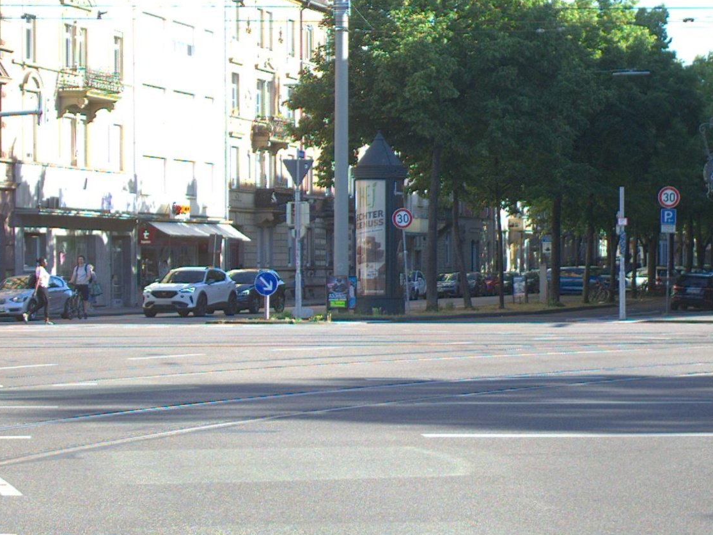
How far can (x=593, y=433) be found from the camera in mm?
17375

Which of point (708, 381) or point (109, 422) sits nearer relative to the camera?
point (109, 422)

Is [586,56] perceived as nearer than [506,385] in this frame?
No

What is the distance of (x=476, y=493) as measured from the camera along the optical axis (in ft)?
43.5

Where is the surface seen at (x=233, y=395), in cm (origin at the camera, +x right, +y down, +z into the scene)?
(-119, 123, 2119)

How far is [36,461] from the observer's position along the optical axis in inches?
581

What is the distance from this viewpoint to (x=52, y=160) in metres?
77.8

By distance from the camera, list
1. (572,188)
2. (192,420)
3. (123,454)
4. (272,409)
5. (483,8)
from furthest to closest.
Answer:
(572,188) > (483,8) > (272,409) > (192,420) > (123,454)

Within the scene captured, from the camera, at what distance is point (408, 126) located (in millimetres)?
70995

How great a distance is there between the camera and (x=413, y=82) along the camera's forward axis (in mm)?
67034

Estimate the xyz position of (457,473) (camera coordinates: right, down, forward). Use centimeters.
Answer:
(66, 133, 1421)

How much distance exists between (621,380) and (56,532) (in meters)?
13.3

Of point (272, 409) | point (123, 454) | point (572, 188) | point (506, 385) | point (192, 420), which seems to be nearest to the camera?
point (123, 454)

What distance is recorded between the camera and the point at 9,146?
244ft

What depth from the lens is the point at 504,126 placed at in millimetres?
72477

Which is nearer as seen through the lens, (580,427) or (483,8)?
(580,427)

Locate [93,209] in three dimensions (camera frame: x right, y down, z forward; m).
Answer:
(-9.50, -2.08, 79.05)

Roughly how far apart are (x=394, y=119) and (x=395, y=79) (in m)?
2.79

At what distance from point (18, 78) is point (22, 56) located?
80 cm

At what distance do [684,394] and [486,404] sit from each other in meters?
2.64

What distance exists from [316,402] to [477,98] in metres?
51.0

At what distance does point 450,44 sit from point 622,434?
4976cm

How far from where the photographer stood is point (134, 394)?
21.2m
